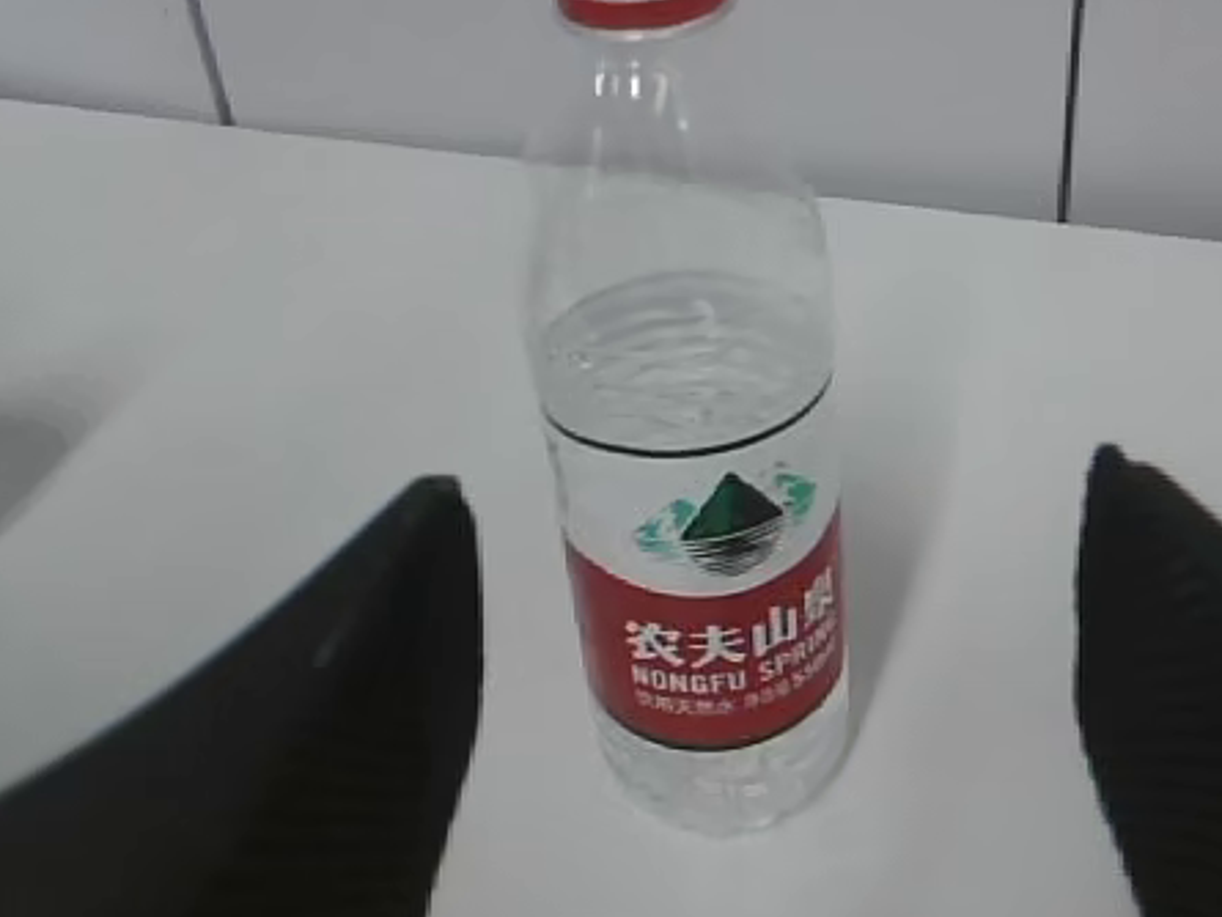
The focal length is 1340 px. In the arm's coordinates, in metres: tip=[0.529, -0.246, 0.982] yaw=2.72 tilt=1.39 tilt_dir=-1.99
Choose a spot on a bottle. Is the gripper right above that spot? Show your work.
Bottle: at (696, 484)
Going straight down, the gripper lands: below the image
Offset right in the image ~ -0.014 m
Offset up in the image ~ 0.113 m
Image right, in the arm's axes = (cos(yaw), sin(yaw)) = (cos(2.72), sin(2.72)) = (-0.912, 0.409)
Image up, in the arm's axes = (-sin(yaw), cos(yaw)) = (-0.409, -0.912)
Move = offset right * image right + offset up * image up = -0.014 * (-0.912, 0.409) + 0.113 * (-0.409, -0.912) = (-0.033, -0.109) m
Goal = tip + move = (0.529, -0.246) + (-0.033, -0.109) = (0.496, -0.355) m
Distance to move = sqrt((-0.033)**2 + (-0.109)**2) = 0.114 m
Lined up (within 0.02 m)? 0.114 >= 0.02, so no
